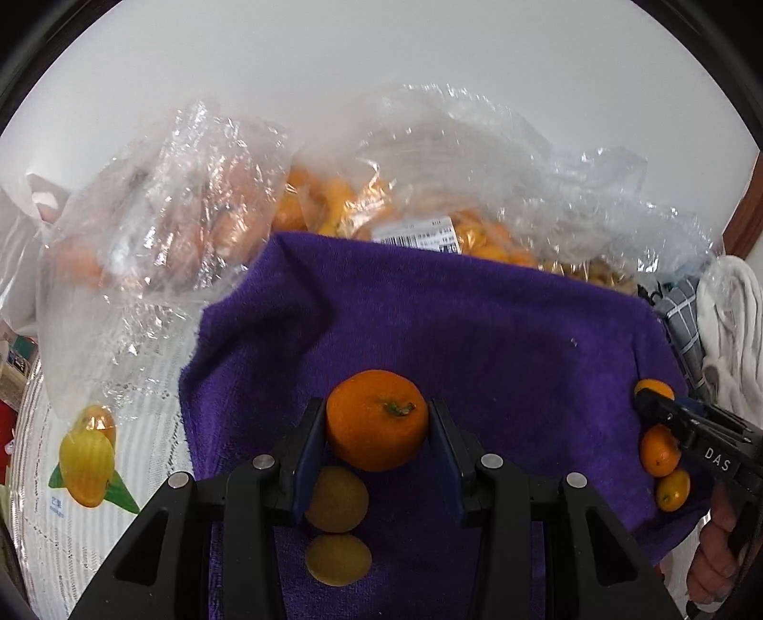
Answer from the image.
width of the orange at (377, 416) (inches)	1.5
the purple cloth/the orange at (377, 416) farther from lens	purple cloth
